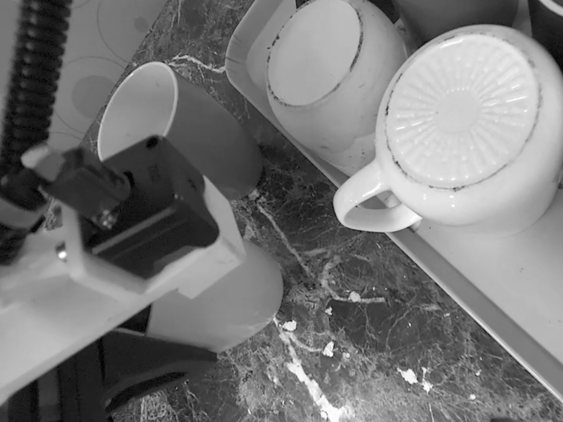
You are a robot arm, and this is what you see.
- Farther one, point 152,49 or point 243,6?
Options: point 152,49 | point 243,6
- point 152,49
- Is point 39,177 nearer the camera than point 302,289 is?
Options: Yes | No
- Yes
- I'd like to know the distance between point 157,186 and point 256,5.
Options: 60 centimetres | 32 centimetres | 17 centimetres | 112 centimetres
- 32 centimetres
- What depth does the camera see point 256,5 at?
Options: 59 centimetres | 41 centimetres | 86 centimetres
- 41 centimetres
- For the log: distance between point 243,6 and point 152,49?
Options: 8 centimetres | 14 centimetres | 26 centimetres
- 14 centimetres
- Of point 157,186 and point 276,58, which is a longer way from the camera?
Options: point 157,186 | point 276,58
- point 276,58
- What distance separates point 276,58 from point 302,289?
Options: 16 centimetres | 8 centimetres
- 16 centimetres
